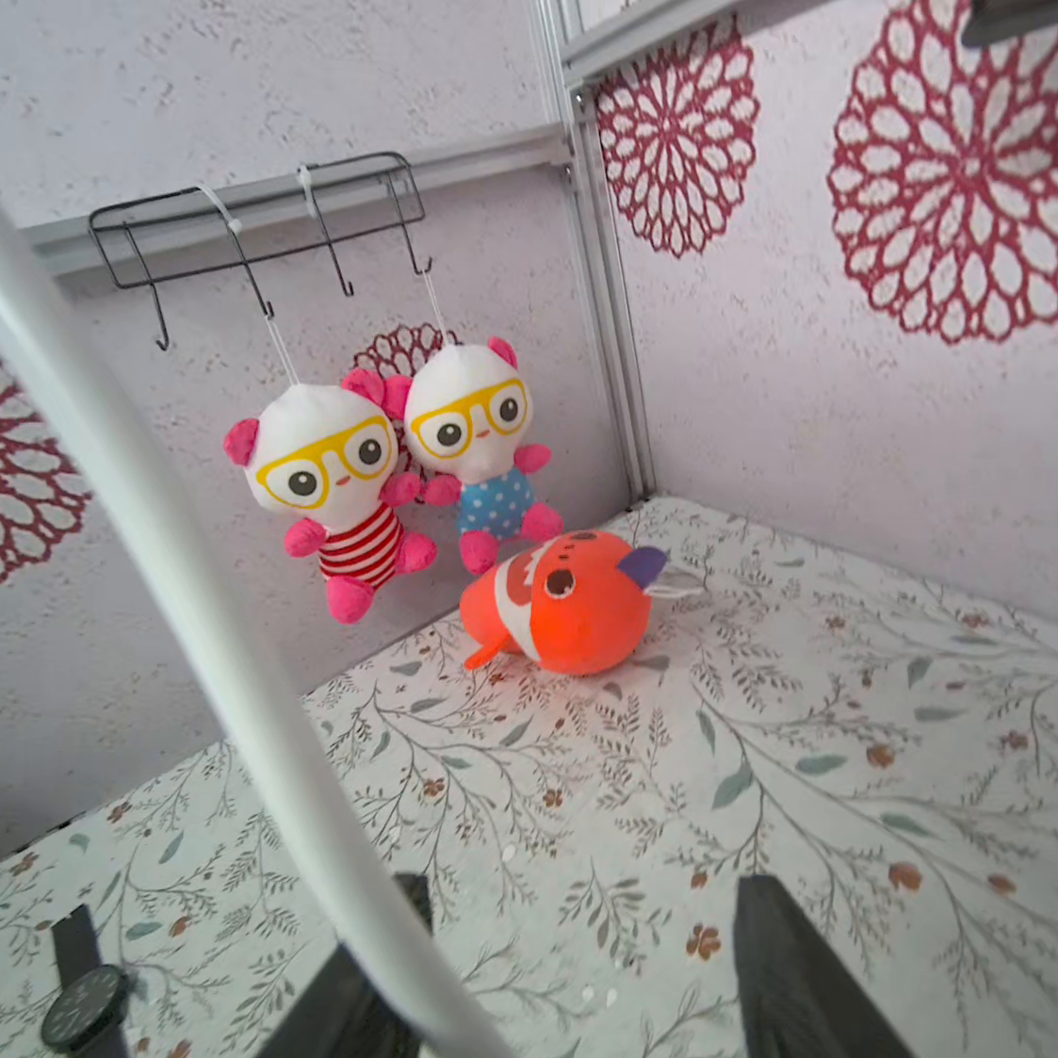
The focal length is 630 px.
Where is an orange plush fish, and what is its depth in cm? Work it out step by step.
Position in the image: (561, 606)
Edges: (558, 672), (566, 534)
Span in the image = √((566 - 558)² + (672 - 534)²) = 138 px
Actual span ≈ 9.8 cm
Distance from the camera = focal length × actual span / span in the image = 630 × 9.8 / 138 = 44.7 cm
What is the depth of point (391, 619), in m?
0.633
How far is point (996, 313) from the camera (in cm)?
42.0
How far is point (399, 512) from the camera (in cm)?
60.6
